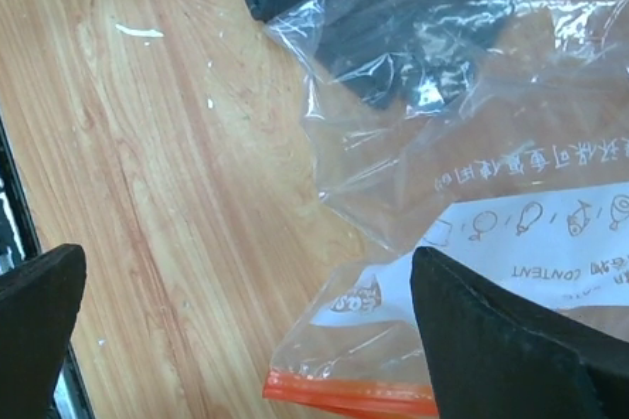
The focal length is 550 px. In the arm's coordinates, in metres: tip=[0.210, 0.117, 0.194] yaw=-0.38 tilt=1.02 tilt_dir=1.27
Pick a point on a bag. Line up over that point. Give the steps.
Bag: pixel (526, 125)
Spot straight below the gripper: (294, 266)
Error right in the picture ~ 0.095 m
Error up in the picture ~ 0.052 m
Picture right, in the arm's axes = (cos(yaw), sin(yaw)) = (cos(-0.38), sin(-0.38)) = (0.929, -0.371)
Picture up, in the arm's axes = (-sin(yaw), cos(yaw)) = (0.371, 0.929)
Move = error right * picture right + error up * picture up = 0.095 * (0.929, -0.371) + 0.052 * (0.371, 0.929) = (0.108, 0.013) m
Target = tip + move = (0.210, 0.117) + (0.108, 0.013) = (0.318, 0.130) m
Distance to move = sqrt(0.108**2 + 0.013**2) = 0.109 m
Lined up before the move (within 0.02 m)? 0.109 >= 0.02, so no
